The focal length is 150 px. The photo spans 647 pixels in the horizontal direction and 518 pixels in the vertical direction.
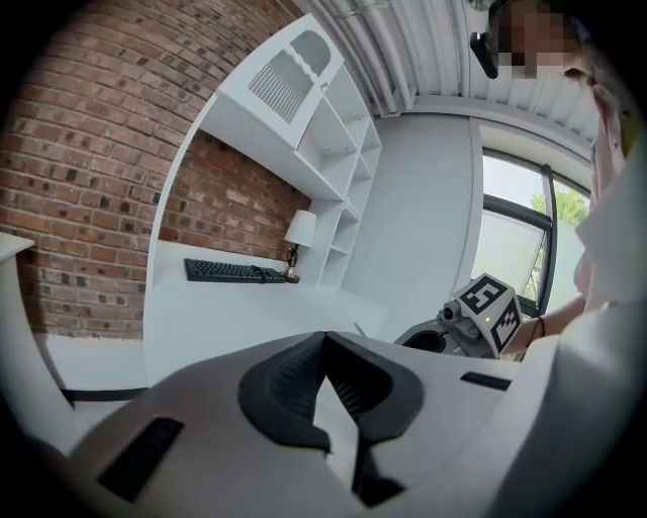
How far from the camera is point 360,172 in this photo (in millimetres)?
888

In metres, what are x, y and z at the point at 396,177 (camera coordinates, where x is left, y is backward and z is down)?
(-0.606, -1.043, -0.660)

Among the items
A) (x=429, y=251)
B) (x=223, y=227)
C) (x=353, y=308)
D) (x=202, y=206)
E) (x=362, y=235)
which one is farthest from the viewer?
(x=362, y=235)

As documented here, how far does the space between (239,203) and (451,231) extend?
126.4cm

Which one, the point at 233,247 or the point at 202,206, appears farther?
the point at 233,247

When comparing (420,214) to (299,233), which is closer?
(299,233)

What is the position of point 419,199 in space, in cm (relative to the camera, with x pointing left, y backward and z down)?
(-71.9, -95.3, -44.7)

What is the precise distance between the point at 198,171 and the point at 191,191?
81 millimetres

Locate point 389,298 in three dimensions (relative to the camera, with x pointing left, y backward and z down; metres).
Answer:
(-0.490, -1.003, 0.265)

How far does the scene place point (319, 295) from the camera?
71.1 cm

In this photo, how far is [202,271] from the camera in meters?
0.415

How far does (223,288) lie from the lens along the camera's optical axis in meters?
0.426

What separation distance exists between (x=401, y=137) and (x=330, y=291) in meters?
1.440

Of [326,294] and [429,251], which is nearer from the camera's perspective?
[326,294]

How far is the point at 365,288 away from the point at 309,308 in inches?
26.34

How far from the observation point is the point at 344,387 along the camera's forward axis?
8.3 cm

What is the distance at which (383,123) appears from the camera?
1123 millimetres

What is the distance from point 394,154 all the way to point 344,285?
1185mm

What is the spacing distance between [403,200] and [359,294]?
78.0 cm

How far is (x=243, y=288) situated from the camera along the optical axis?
48.4cm

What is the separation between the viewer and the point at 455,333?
0.147 meters

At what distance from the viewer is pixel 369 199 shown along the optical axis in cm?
114.0

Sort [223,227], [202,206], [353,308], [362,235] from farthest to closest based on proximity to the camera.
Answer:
[362,235] > [353,308] > [223,227] > [202,206]
